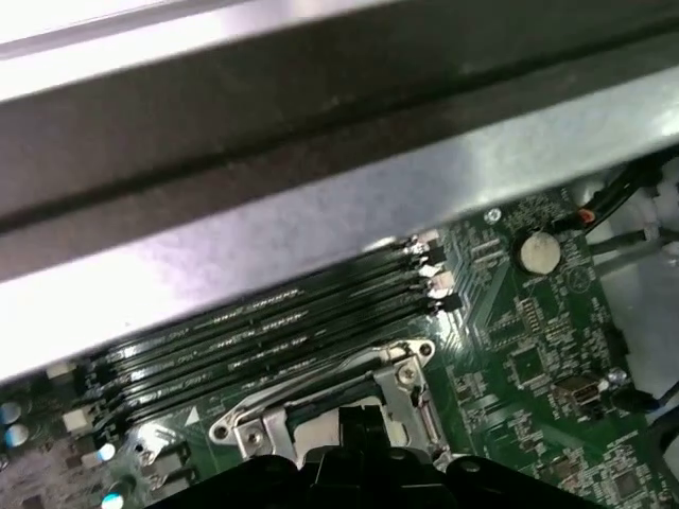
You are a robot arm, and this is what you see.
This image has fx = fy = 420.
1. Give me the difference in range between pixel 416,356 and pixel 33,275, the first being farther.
0.155 m
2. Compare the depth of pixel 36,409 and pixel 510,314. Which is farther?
Pixel 510,314
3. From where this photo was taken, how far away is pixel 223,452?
0.173 m
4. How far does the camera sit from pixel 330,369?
0.179 m
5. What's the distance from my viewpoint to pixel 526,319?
0.197 m
